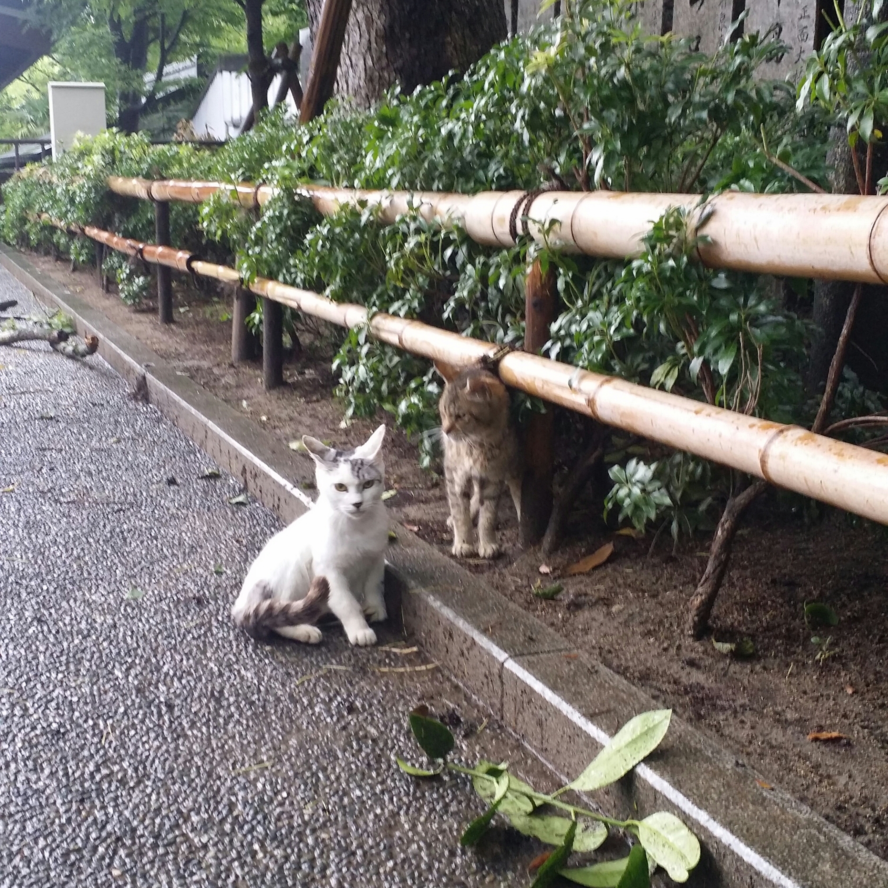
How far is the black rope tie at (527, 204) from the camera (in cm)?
298.2
